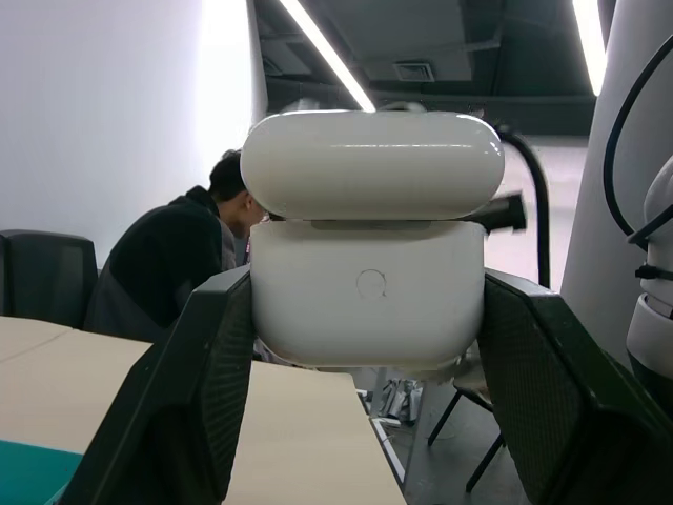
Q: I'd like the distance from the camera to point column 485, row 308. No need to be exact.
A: 9 cm or so.
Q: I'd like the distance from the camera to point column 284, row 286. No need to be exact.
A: 9 cm or so.
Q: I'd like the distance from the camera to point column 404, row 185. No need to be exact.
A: 8 cm or so.
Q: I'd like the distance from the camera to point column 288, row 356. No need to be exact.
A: 9 cm or so.
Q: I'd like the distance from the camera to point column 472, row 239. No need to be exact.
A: 9 cm or so.
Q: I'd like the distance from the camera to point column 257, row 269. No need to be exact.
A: 9 cm or so.
